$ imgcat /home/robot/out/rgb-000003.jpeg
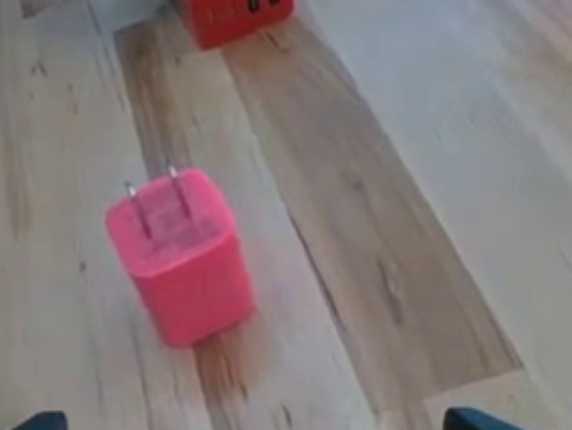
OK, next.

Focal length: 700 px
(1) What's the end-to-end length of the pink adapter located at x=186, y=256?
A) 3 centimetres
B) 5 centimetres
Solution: B
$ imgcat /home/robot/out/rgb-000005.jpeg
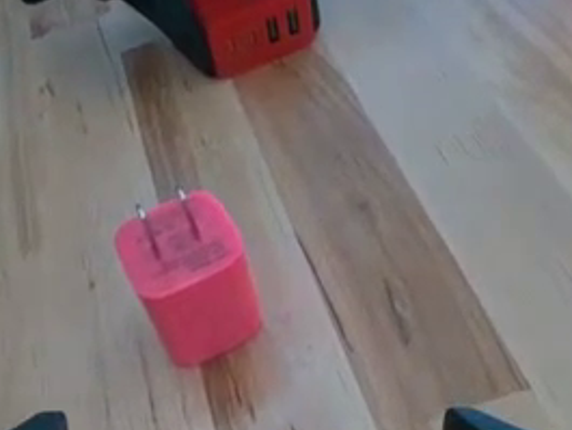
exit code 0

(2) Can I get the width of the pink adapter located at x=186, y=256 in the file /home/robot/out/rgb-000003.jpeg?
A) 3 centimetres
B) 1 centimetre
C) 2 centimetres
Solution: A
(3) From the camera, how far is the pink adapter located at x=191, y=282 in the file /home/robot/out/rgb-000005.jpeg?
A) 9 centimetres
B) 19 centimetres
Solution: B
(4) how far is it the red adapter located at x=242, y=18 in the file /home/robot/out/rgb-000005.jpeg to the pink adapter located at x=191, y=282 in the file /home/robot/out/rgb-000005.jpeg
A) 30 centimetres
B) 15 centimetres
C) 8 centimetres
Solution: B
